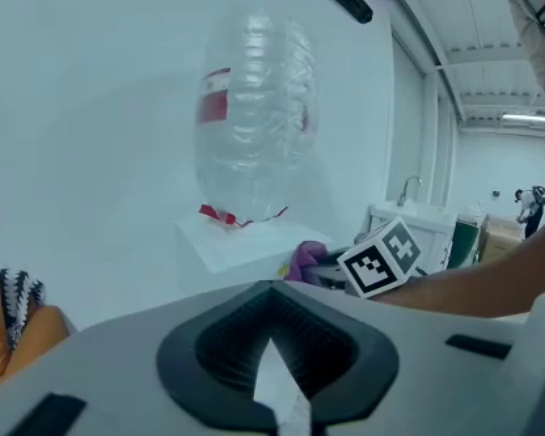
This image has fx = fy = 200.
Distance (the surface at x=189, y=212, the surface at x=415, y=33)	3025 millimeters
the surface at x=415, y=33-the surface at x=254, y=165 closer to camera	the surface at x=254, y=165
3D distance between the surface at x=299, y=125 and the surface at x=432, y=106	3285 millimeters
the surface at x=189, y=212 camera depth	615 millimeters
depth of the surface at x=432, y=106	2167 millimeters
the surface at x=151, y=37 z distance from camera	381 millimeters
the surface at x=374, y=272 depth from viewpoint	239 millimeters
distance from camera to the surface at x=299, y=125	359 millimeters
